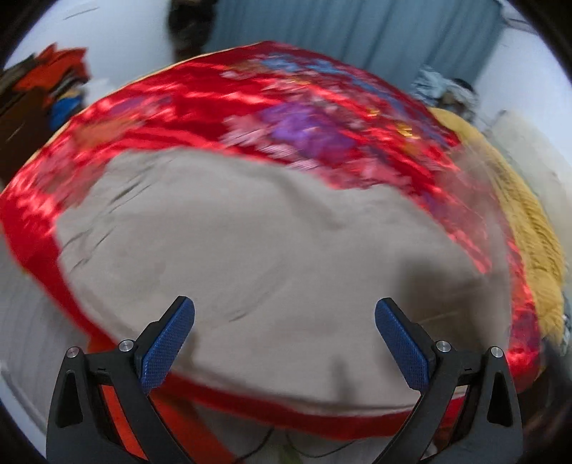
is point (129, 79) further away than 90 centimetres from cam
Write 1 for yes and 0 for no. 1
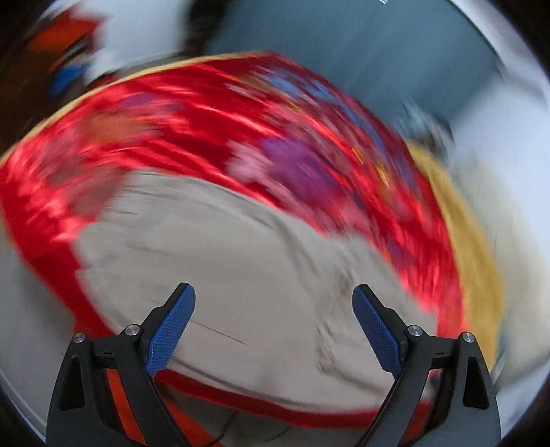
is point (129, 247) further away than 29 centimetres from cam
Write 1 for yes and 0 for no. 0
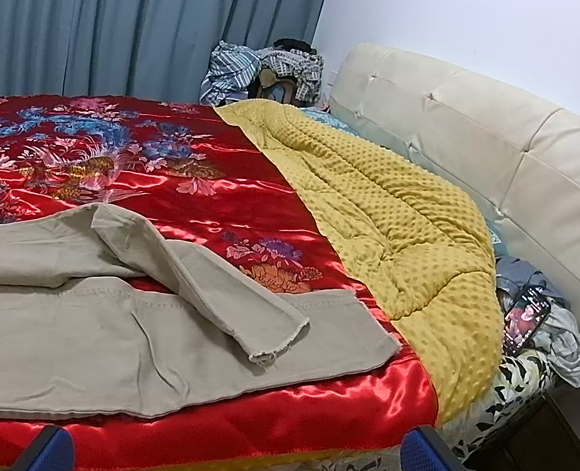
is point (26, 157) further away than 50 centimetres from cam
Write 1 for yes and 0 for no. 1
